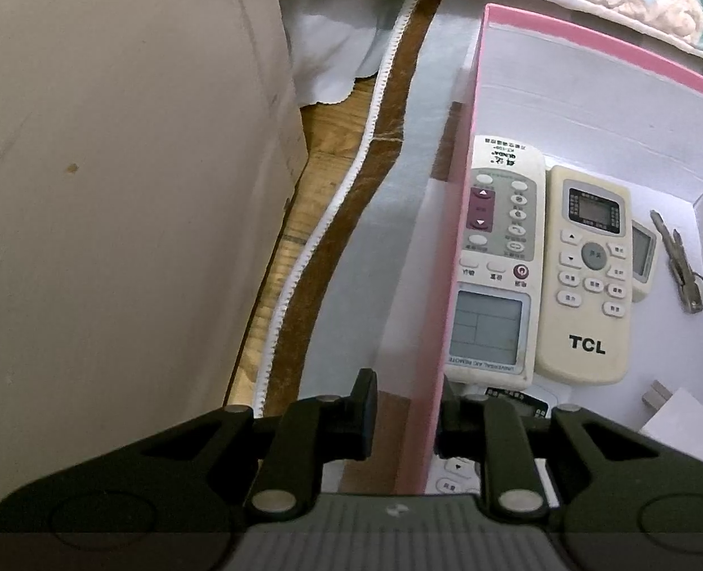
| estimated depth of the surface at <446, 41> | 0.262m |
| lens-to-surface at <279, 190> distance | 0.234m |
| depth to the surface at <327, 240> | 0.251m |
